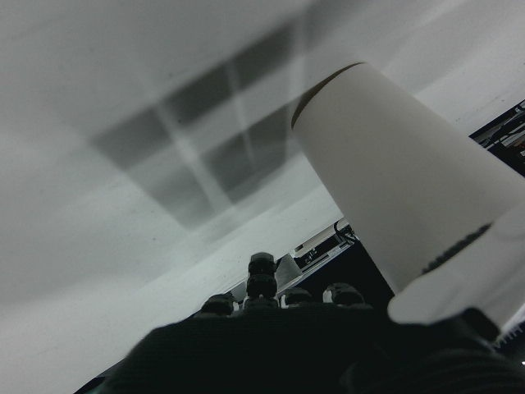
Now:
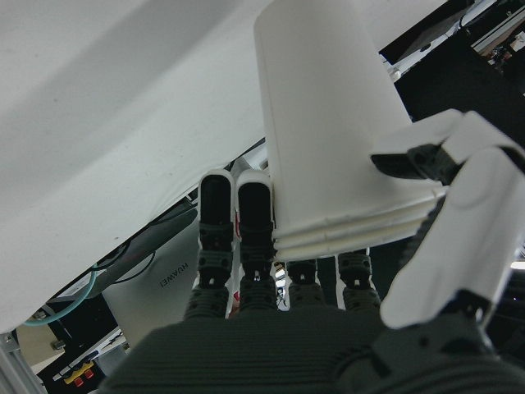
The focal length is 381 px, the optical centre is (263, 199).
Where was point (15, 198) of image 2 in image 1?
[90, 312]
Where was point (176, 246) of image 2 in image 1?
hidden
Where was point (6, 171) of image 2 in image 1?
[92, 294]
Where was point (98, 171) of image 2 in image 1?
[165, 283]
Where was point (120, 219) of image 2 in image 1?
[168, 315]
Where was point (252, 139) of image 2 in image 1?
[304, 238]
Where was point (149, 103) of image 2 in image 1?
[227, 228]
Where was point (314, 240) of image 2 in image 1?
out of view
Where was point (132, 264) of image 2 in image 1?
hidden
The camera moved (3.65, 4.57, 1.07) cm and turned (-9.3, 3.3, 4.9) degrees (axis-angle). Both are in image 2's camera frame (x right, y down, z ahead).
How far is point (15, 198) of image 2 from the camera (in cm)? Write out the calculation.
In image 1: (90, 312)
Lens distortion: small
Without the rotation = (90, 312) rotated by (9.3, -3.3, -4.9) degrees = (78, 264)
Shift in y = 264 - 198 = 66 px
Pixels from centre = 264 - 199 = 65 px
Depth = (focal length × move down - pixels from centre × move ahead) / shift = (381 × 4.57 - 65 × 1.07) / 66 = (1741.17 - 69.55) / 66 = 1671.62 / 66 = 25.3 cm
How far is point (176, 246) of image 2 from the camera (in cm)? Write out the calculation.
In image 1: hidden, so can't triangulate
Estimated depth ≈ 82.8 cm
